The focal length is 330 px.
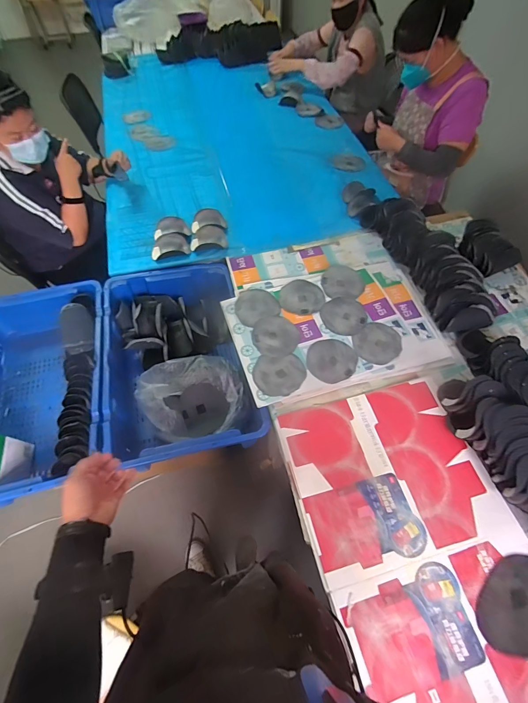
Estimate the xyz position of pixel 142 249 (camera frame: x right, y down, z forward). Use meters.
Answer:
(-0.468, -0.393, 1.273)

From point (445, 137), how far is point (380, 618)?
73.91 inches

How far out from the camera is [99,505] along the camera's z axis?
538 millimetres

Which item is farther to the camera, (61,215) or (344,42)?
(344,42)

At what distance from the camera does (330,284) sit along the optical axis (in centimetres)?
117.2

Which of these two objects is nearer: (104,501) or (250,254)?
(104,501)

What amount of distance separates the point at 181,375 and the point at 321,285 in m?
0.577

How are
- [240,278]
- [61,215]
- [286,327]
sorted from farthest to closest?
[61,215], [240,278], [286,327]

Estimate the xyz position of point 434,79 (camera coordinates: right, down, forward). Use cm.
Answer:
(75.8, -121.2, 147.3)

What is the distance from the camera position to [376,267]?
4.125ft

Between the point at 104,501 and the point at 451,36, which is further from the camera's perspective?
the point at 451,36

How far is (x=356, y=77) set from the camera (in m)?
2.236

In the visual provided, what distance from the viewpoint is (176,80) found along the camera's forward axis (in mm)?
2122

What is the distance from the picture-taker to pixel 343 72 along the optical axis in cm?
201.7

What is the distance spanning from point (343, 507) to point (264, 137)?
1904mm

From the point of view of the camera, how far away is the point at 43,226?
1.314 m

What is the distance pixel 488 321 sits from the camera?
1040mm

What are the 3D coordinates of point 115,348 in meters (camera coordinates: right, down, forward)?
(-0.476, -0.011, 1.061)

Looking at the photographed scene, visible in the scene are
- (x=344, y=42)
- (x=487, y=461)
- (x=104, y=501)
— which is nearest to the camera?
(x=104, y=501)

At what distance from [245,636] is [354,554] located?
0.418m

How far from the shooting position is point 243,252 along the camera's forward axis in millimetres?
1255

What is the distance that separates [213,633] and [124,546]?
1233 millimetres

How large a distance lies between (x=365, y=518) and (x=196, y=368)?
0.618 m
